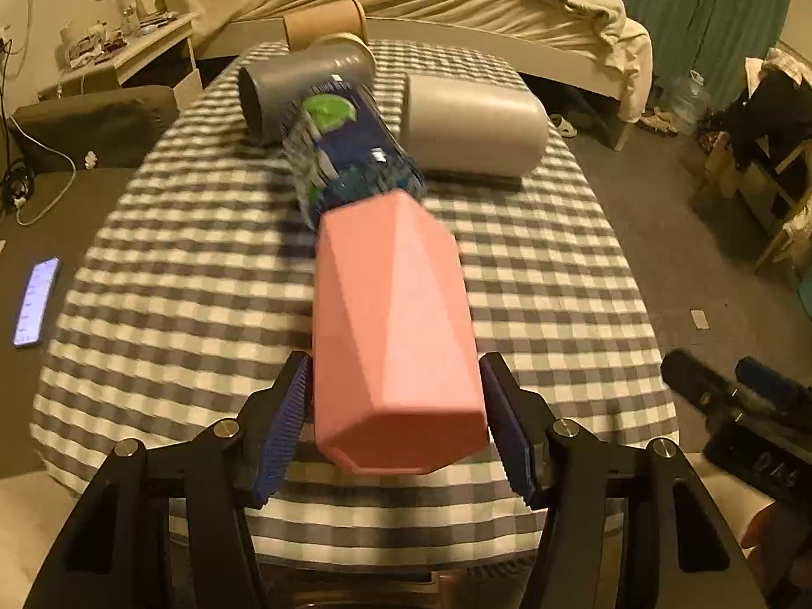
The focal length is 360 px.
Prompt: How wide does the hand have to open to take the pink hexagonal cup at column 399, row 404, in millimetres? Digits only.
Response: 50

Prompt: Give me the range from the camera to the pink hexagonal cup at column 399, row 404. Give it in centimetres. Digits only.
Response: 8.3

